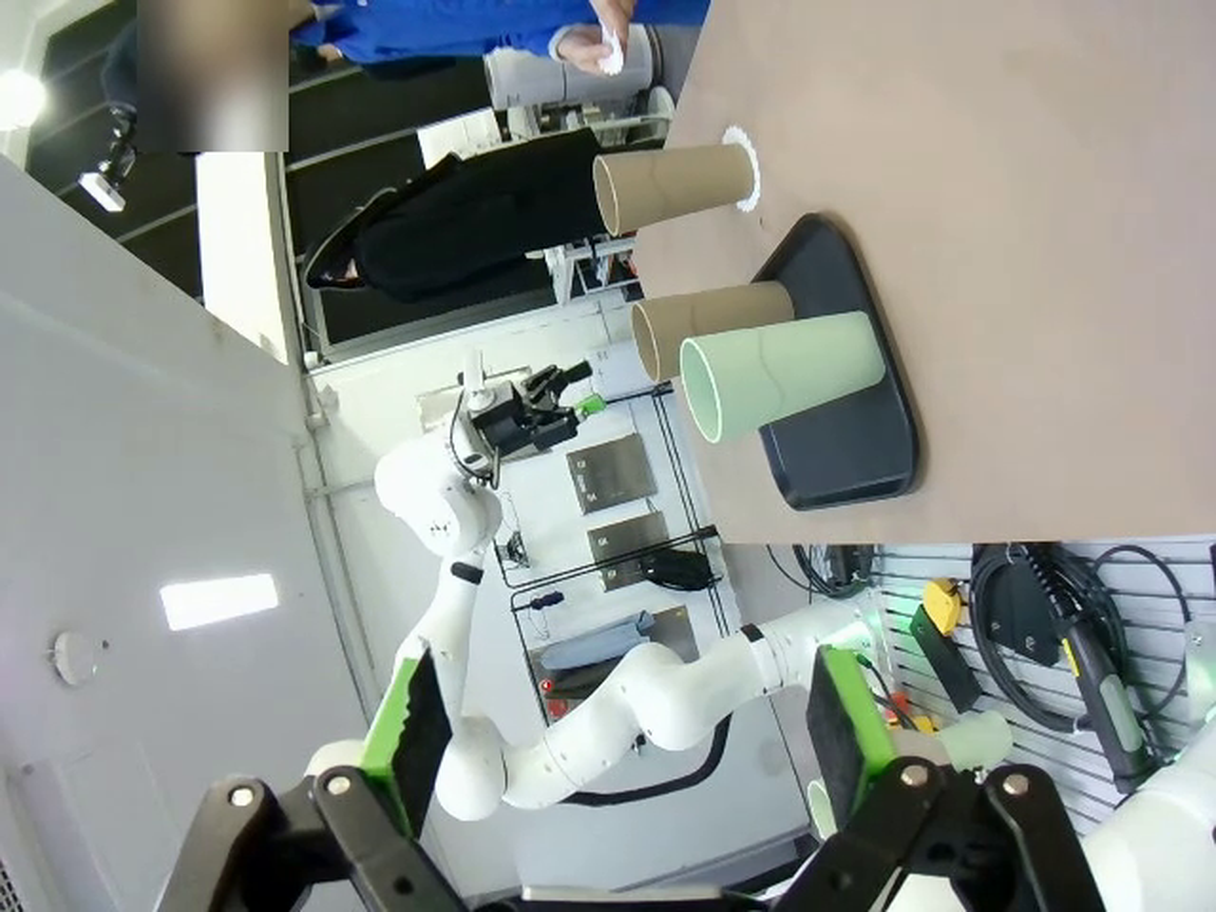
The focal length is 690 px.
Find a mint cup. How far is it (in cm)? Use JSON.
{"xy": [749, 379], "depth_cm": 51.1}
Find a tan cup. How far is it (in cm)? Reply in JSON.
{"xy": [643, 189], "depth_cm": 64.8}
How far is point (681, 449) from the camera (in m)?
4.347
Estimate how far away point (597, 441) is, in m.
4.333
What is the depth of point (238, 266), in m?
3.832
